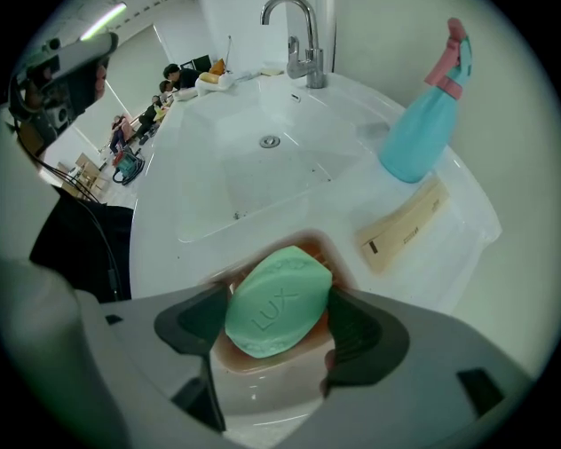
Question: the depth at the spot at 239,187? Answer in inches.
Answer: 12.2 in.

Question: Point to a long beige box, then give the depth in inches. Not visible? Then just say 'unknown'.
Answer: 403,229, 4.5 in

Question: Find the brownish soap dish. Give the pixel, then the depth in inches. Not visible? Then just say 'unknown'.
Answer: 303,240, 4.6 in

